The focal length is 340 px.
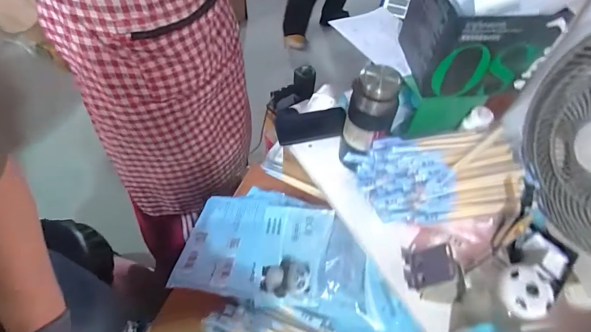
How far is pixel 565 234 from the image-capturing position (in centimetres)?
55.7

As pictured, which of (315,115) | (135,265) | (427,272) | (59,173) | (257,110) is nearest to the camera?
(427,272)

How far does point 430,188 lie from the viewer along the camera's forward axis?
1.817 feet

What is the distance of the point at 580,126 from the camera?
19.37 inches

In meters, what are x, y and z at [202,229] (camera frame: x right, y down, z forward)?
(-0.198, 0.135, 0.731)

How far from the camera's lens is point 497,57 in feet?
1.686

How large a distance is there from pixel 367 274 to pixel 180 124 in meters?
0.464

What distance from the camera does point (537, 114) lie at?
0.579 meters

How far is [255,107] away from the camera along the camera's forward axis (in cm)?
205.4

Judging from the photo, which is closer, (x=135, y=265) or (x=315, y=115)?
(x=315, y=115)

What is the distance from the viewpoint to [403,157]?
569 millimetres

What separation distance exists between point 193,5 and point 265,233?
0.432 metres

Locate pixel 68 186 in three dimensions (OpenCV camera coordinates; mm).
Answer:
(-1517, 136, 2288)

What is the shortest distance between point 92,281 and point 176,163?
0.926ft

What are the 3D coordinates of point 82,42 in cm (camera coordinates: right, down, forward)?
(-33.5, -19.4, 54.0)

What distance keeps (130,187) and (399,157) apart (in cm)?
63.7

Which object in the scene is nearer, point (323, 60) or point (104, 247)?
point (104, 247)

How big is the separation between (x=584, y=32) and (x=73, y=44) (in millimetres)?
788

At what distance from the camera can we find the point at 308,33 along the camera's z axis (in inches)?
77.45

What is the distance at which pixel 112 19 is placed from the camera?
521 millimetres

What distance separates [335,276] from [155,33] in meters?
0.511

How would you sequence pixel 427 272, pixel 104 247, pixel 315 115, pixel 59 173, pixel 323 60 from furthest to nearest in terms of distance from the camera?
pixel 59 173, pixel 323 60, pixel 104 247, pixel 315 115, pixel 427 272

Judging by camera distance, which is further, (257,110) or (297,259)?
(257,110)
